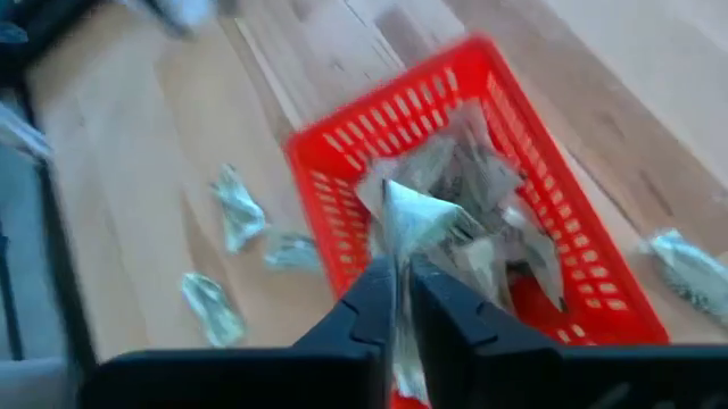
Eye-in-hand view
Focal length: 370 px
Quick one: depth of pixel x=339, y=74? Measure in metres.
0.262
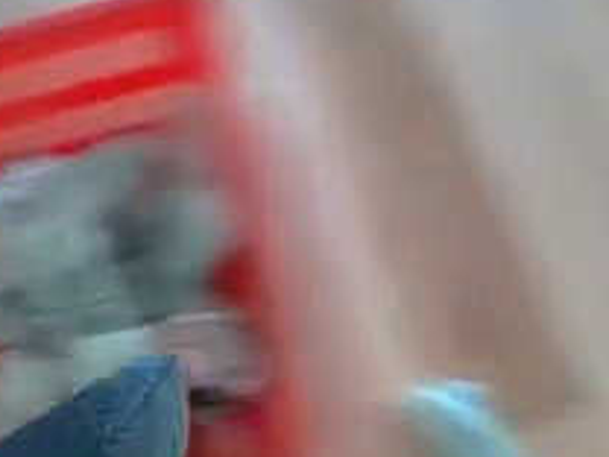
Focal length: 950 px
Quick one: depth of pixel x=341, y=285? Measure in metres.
0.288
